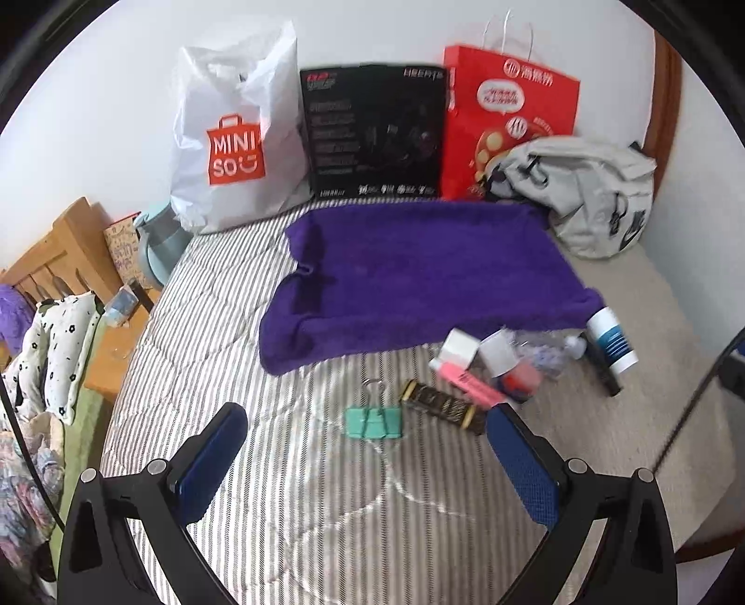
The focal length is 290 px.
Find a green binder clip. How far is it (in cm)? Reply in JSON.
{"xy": [366, 421], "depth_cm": 22.0}
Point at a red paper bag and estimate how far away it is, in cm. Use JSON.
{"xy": [505, 101], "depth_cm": 28.6}
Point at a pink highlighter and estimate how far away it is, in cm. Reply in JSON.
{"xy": [482, 393], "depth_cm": 22.7}
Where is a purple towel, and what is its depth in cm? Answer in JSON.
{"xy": [384, 276], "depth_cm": 33.0}
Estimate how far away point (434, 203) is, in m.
0.374
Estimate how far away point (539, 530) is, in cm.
15.4
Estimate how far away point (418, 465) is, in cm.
20.4
